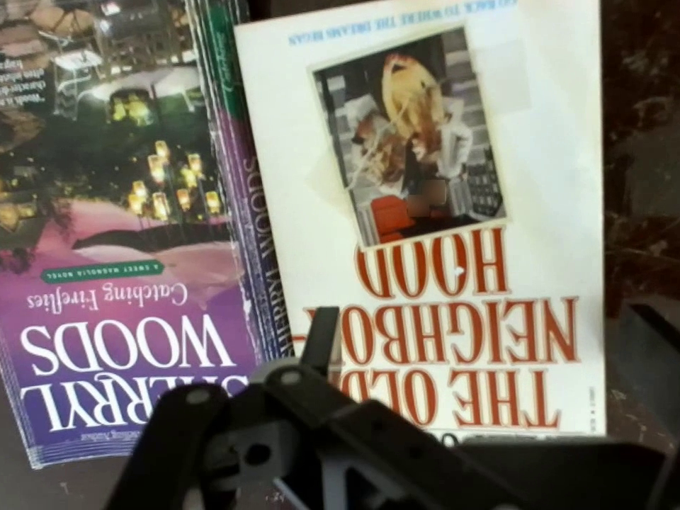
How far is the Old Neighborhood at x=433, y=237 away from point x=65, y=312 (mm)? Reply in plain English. roughly 142 mm
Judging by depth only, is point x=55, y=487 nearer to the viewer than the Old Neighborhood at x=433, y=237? Nope
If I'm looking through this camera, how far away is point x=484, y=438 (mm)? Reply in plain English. Roughly 199 mm.
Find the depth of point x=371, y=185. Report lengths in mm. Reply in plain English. Point x=371, y=185 sits about 183 mm away.
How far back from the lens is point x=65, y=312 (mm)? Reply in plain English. Approximately 208 mm.
